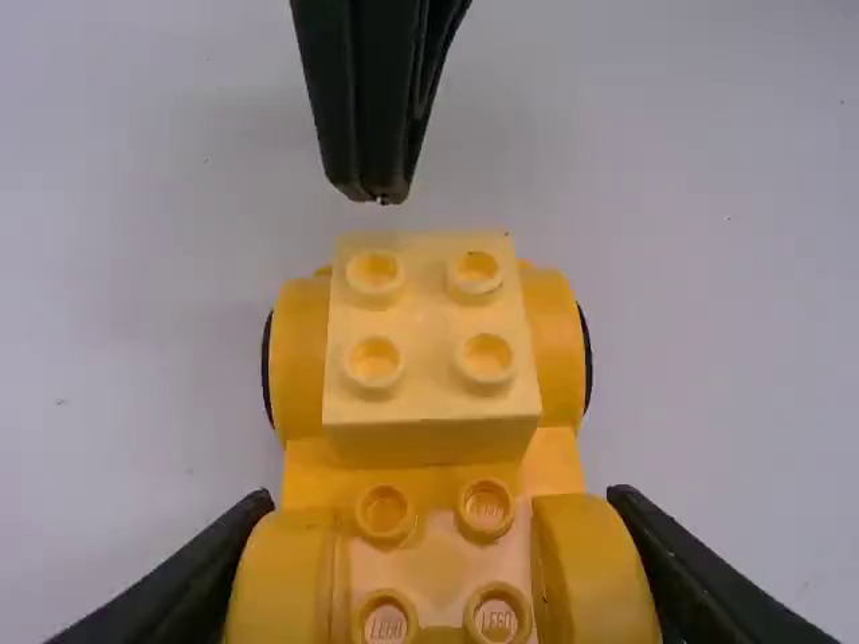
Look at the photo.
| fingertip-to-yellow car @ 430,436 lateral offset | left: 0.2 centimetres |
